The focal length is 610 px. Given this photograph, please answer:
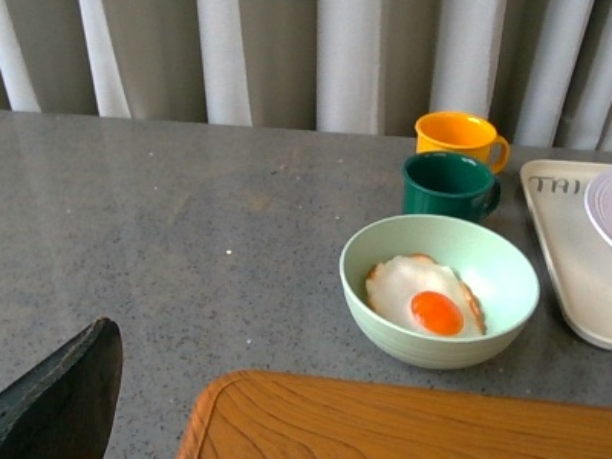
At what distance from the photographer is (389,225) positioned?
17.91 inches

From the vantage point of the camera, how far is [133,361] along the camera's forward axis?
0.408m

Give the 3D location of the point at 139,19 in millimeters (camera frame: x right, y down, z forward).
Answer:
(-182, -230, 660)

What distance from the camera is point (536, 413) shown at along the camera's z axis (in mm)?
365

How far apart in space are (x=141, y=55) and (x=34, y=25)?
12.5 centimetres

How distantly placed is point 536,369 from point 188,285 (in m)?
0.258

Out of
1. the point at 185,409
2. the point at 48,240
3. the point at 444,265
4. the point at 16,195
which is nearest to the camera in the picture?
the point at 185,409

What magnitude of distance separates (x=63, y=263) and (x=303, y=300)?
200 millimetres

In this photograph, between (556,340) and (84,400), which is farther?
(556,340)

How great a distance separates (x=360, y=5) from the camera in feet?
1.981

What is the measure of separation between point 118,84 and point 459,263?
442mm

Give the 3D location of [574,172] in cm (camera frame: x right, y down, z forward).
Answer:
(28.1, -6.0, 63.5)

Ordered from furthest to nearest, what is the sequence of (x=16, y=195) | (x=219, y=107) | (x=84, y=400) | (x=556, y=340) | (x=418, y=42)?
(x=219, y=107)
(x=418, y=42)
(x=16, y=195)
(x=556, y=340)
(x=84, y=400)

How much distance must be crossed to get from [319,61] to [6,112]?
0.395 meters

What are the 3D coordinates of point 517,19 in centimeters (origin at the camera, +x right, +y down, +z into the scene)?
(22.3, -22.1, 63.3)

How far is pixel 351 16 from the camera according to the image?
0.614 meters

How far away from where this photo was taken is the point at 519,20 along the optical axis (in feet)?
2.082

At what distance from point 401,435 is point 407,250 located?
154 millimetres

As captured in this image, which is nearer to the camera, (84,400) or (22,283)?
(84,400)

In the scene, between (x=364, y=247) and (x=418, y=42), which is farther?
(x=418, y=42)

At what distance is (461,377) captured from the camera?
399 mm

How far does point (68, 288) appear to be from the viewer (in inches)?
18.52

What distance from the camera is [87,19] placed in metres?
0.643
